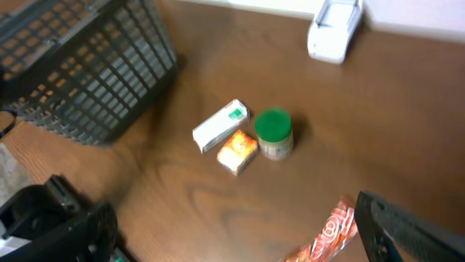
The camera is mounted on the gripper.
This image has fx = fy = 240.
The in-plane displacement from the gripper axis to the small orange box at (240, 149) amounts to 17 mm right and 161 mm down.
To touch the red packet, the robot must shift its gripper 161 mm right, 216 mm down and 185 mm forward.
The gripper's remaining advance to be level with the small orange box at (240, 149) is 344 mm.
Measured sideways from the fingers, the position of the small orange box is 17 mm right.
